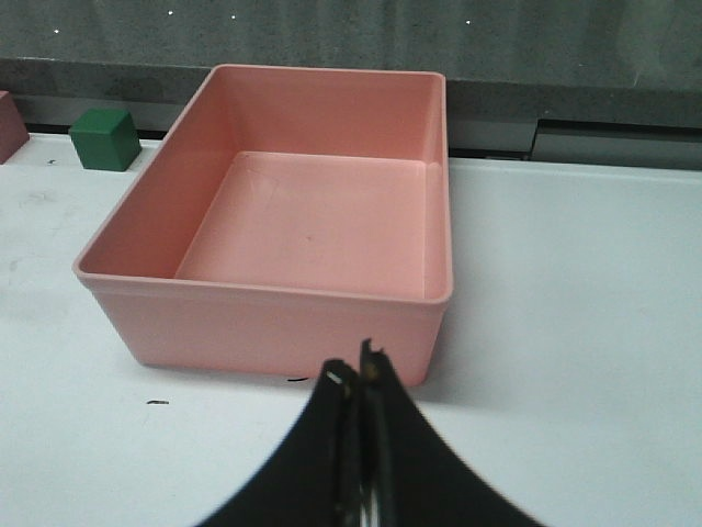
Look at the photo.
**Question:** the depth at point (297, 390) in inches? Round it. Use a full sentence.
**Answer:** Along the camera's viewing axis, point (297, 390) is 15 in out.

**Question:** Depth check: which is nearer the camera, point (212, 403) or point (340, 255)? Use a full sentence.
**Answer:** Between point (340, 255) and point (212, 403), the nearer to the camera turns out to be point (212, 403).

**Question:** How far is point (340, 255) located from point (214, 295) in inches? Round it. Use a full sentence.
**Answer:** A straight line from point (340, 255) to point (214, 295) would be 7 in long.

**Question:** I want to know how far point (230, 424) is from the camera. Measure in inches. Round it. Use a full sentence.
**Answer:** The camera depth at point (230, 424) is 15 in.

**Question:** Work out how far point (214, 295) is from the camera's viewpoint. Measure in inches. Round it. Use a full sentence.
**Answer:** The range from the camera to point (214, 295) is 13 in.

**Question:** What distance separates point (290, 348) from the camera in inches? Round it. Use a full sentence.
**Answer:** The depth of point (290, 348) is 15 in.

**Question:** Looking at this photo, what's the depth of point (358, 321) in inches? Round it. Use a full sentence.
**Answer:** The distance from the camera to point (358, 321) is 13 in.

